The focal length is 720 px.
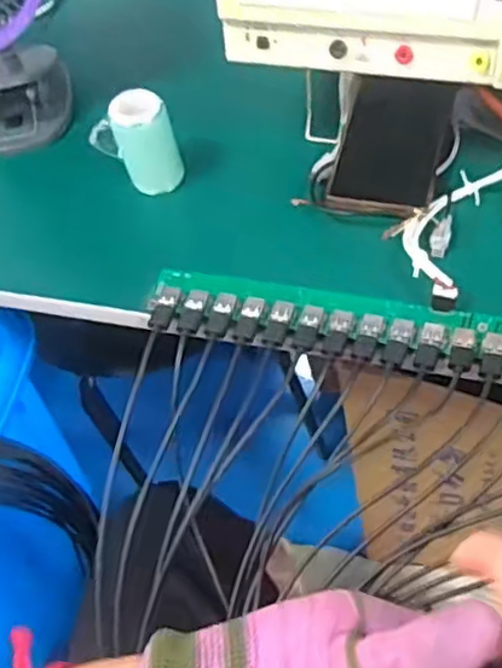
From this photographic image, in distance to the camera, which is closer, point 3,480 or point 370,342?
point 370,342

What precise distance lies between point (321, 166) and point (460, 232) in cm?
12.1

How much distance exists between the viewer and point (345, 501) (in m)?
0.416

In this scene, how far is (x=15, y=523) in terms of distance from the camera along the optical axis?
0.689 m

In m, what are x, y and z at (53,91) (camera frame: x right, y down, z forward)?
(-0.158, -0.197, 0.662)

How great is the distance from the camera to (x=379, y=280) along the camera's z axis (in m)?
0.501

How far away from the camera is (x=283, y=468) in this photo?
0.443 meters

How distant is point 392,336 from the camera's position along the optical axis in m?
0.457

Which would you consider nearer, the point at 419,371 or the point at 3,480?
the point at 419,371

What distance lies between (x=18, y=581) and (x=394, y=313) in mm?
446

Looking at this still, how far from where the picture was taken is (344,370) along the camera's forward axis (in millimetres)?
450

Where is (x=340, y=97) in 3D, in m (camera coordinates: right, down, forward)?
(0.074, -0.183, 0.590)

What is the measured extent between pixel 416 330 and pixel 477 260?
0.079m

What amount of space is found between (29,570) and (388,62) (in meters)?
0.536

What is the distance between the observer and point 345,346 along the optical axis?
458 millimetres

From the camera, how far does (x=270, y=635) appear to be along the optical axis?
0.234 m

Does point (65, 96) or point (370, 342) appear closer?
point (370, 342)

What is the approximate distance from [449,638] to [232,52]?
42.4cm

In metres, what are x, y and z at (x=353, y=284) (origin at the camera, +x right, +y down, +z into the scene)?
(0.074, -0.033, 0.507)

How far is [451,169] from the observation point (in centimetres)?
55.1

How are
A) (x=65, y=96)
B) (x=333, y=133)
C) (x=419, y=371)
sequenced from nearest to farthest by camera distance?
1. (x=419, y=371)
2. (x=333, y=133)
3. (x=65, y=96)

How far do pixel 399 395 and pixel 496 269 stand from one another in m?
0.125

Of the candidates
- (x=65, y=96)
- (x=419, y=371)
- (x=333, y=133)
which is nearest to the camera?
(x=419, y=371)
